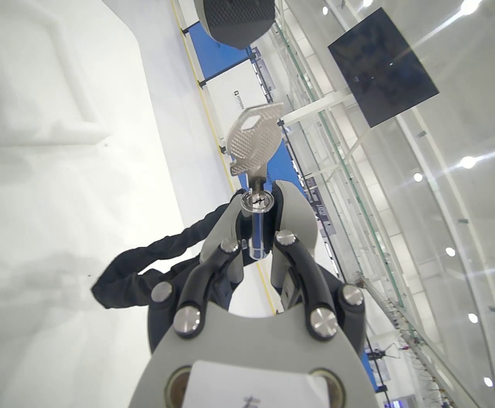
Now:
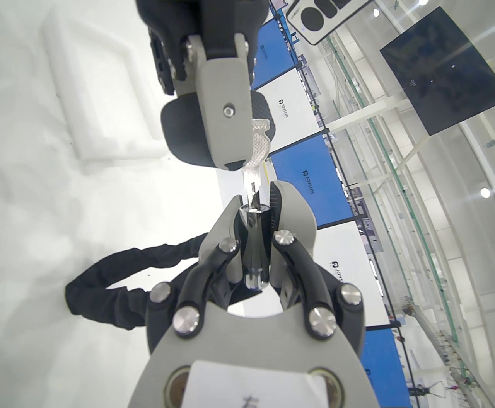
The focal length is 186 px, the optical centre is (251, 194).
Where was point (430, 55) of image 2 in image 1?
[372, 53]
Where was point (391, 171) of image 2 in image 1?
[340, 161]
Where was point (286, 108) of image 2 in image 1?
[242, 100]
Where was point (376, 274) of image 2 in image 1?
[331, 255]
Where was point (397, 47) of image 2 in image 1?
[344, 46]
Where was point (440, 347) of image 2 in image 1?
[389, 313]
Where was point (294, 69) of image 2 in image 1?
[247, 61]
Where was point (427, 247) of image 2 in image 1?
[372, 227]
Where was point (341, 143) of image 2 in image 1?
[296, 136]
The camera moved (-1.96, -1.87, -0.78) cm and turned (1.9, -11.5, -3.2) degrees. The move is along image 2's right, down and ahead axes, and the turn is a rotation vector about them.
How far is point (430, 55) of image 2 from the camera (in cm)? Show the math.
Match in image 1: (372, 53)
Lens distortion: too large to triangulate
Depth by eye ~ 233.3 cm
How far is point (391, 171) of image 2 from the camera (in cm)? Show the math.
Match in image 1: (340, 161)
Lens distortion: small
Without the rotation = (340, 161) rotated by (-1.9, 11.5, 3.2) degrees = (393, 170)
Parallax in x = 393 - 391 = 2 px, too small to triangulate
Depth by eye ~ 432.7 cm
